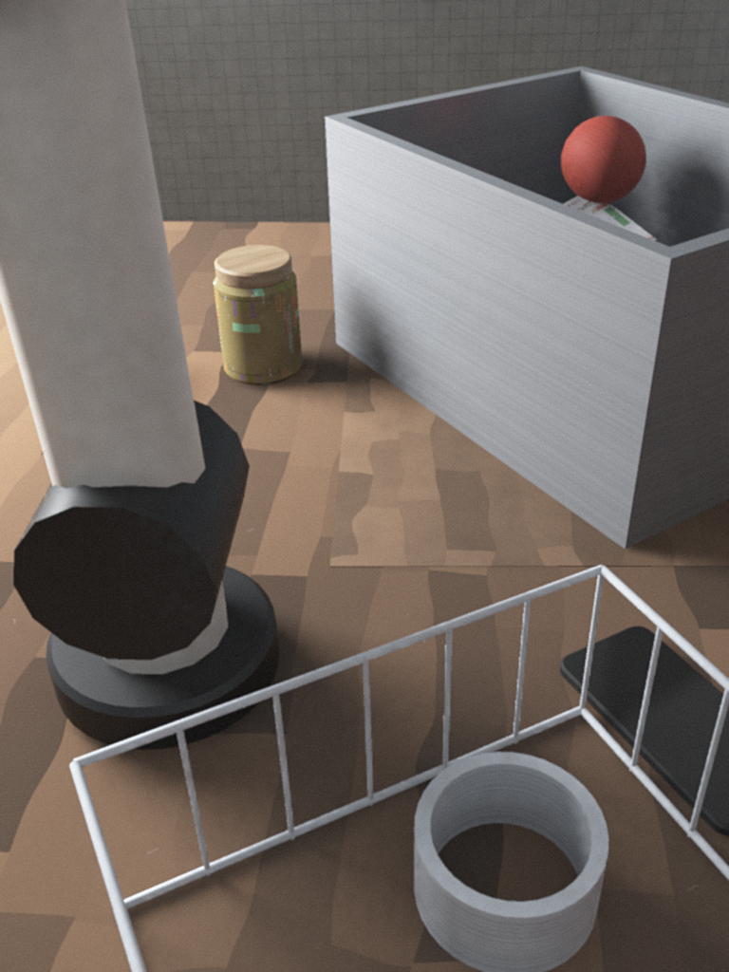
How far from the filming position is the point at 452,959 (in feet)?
1.531

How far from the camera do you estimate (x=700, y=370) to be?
658 mm

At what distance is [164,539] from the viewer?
495 mm

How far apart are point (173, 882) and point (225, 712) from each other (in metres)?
0.113

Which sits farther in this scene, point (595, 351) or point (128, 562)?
point (595, 351)

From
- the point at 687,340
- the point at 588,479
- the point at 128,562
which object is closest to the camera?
the point at 128,562

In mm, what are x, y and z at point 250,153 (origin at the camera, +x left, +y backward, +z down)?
(359, -3104, -1045)

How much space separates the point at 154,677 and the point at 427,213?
42.4 cm

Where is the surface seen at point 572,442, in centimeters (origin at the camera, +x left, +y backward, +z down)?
(-15.2, -72.2, -3.2)

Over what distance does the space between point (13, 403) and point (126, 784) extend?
0.471 meters

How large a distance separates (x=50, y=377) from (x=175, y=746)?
9.05 inches

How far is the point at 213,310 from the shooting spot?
3.488 feet

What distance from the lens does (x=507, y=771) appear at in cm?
50.3

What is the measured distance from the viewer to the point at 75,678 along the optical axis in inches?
22.62

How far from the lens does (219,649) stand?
1.938 ft

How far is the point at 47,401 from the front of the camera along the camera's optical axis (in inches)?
18.80

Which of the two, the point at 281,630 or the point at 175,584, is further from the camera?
the point at 281,630

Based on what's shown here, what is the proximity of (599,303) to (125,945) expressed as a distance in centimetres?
47.5

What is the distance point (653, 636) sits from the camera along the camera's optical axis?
62.7cm

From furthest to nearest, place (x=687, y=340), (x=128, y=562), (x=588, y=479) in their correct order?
(x=588, y=479), (x=687, y=340), (x=128, y=562)

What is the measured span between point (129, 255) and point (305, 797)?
301 mm

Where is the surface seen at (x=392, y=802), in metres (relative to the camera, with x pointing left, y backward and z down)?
(-0.015, -0.540, 0.173)
